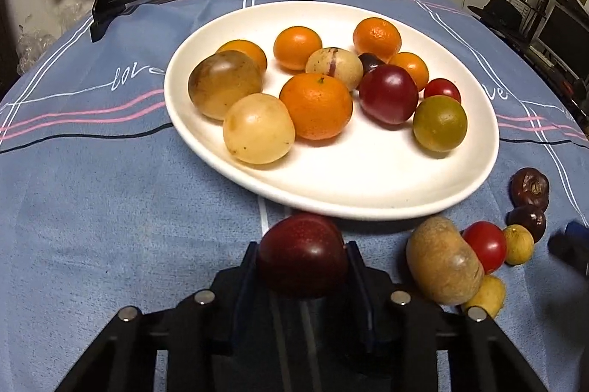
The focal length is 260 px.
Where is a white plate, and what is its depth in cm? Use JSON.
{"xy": [365, 184], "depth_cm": 14.9}
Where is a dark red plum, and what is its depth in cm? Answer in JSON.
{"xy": [301, 253], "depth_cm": 9.4}
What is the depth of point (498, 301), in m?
0.096
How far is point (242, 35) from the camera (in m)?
0.216
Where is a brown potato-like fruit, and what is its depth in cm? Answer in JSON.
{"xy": [443, 259], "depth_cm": 9.5}
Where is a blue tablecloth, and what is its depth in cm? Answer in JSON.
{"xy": [87, 209], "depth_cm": 12.2}
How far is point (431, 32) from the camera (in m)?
0.301
